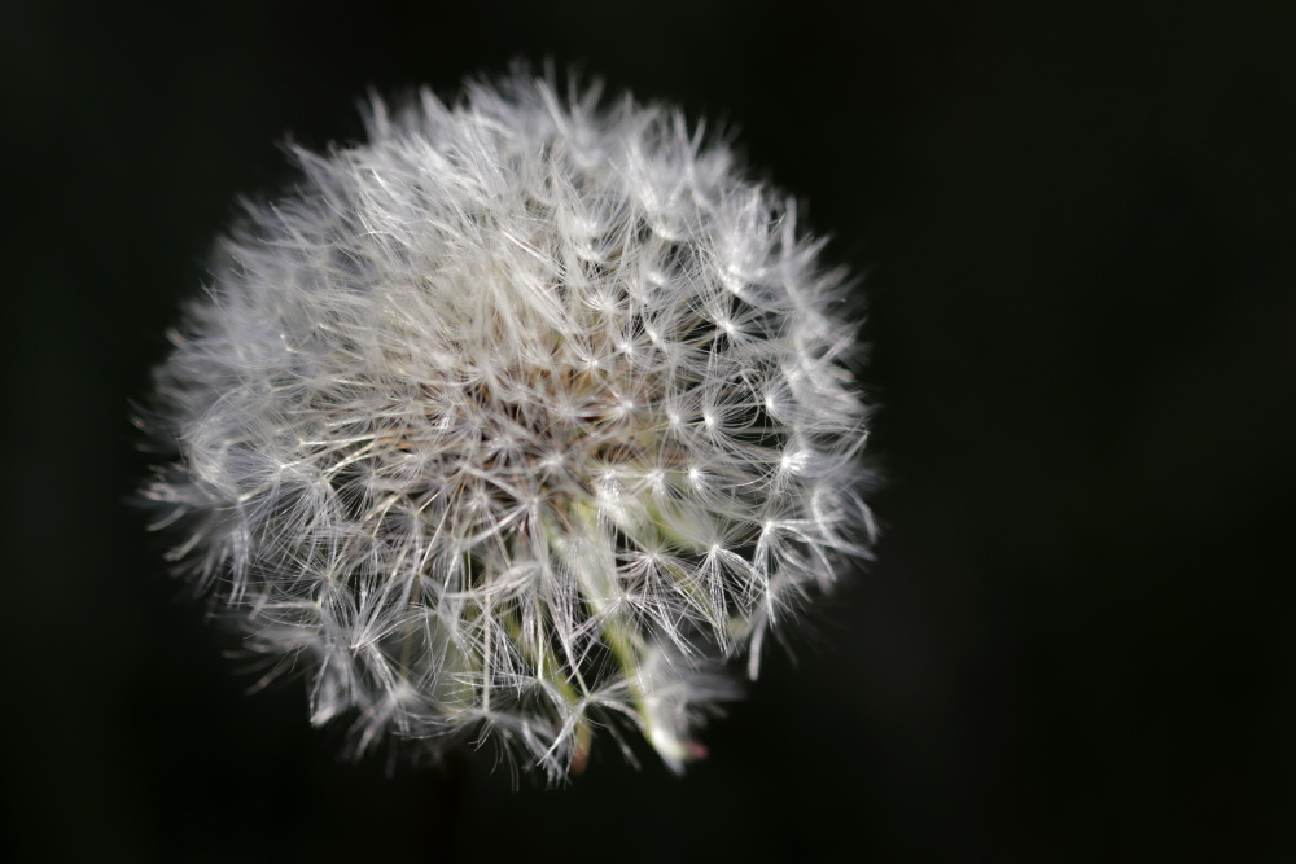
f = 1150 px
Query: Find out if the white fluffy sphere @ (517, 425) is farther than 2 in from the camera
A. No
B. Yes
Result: B.
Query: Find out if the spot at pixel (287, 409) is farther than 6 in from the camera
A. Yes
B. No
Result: B.
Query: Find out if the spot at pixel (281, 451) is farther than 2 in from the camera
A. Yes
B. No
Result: A.
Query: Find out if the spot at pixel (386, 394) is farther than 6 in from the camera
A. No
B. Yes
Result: A.
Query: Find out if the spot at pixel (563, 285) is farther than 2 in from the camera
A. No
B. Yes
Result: B.
